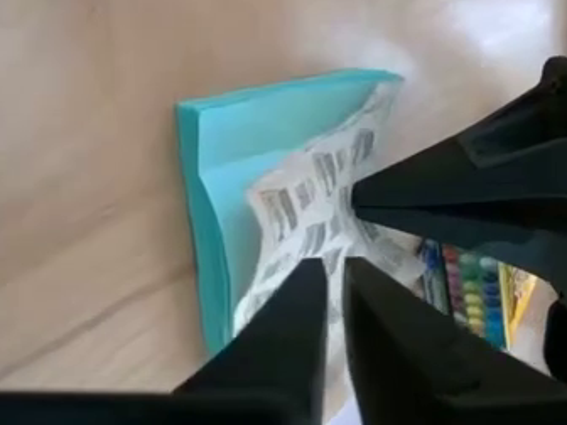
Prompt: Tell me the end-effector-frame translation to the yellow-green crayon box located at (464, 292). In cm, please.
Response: right by 7.2; down by 7.5; forward by 11.6

